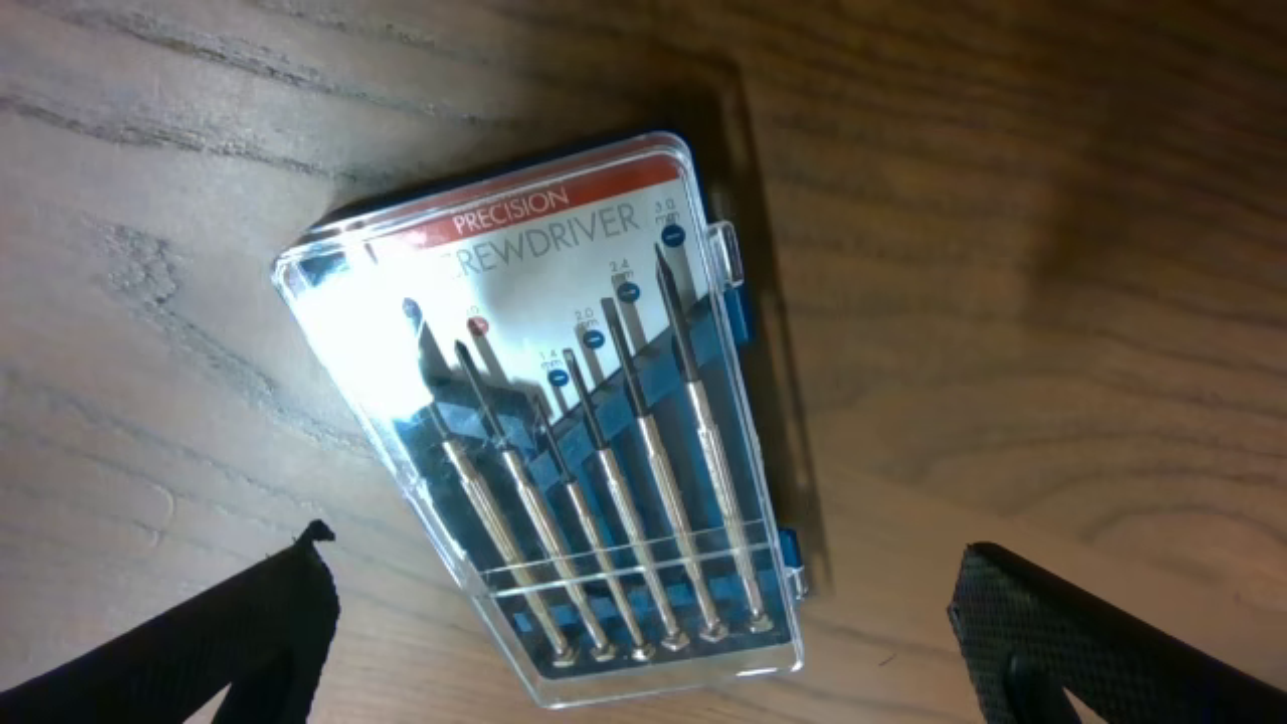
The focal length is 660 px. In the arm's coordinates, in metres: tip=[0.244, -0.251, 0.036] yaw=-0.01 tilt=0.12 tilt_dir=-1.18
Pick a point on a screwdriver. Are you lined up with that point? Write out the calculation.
Screwdriver: pixel (708, 433)
Going straight down, the gripper lands at: (628, 425)
Error right in the image ≈ 0.016 m
Error up in the image ≈ -0.003 m
Image right, in the arm's axes = (cos(yaw), sin(yaw)) = (cos(-0.01), sin(-0.01)) = (1.000, -0.010)
Image up, in the arm's axes = (-sin(yaw), cos(yaw)) = (0.010, 1.000)
Move = error right × image right + error up × image up = 0.016 × (1.000, -0.010) + (-0.003) × (0.010, 1.000) = (0.016, -0.003) m
New position = tip + move = (0.244, -0.251) + (0.016, -0.003) = (0.260, -0.254) m
Length of the move = √(0.016² + (-0.003)²) = 0.016 m
Lined up (within 0.02 m)? 0.016 < 0.02, so yes
